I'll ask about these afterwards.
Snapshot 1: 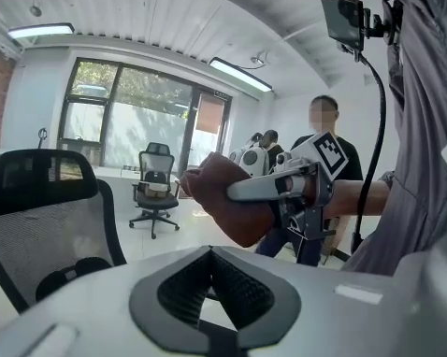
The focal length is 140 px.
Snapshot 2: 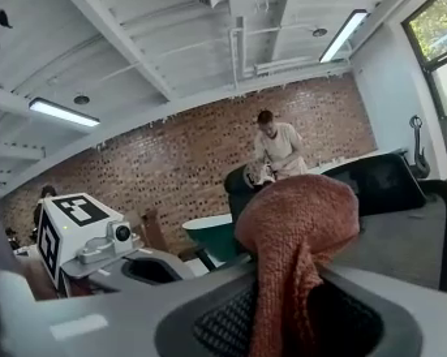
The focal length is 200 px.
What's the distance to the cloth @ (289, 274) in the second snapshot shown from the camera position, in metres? I'd say 0.07 meters.
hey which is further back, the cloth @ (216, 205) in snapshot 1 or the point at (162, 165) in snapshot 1 The point at (162, 165) in snapshot 1 is the farther one.
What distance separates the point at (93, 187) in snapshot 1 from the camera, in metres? Depth: 0.37 meters.
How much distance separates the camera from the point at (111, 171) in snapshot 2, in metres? I'd say 3.65 meters.
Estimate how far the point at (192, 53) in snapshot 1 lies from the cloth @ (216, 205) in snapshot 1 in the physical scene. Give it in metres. My estimate is 3.06 meters.
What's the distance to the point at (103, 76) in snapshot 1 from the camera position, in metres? 1.81 meters from the camera.
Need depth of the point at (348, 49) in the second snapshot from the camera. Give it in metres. It's about 2.64 meters away.
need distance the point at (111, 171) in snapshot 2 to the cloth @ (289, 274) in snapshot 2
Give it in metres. Estimated: 4.14 meters.
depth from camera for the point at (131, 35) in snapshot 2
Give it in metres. About 1.92 meters from the camera.
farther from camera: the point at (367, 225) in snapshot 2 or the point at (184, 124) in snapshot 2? The point at (184, 124) in snapshot 2 is more distant.
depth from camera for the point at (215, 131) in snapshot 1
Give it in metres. The point at (215, 131) in snapshot 1 sits about 3.24 meters away.
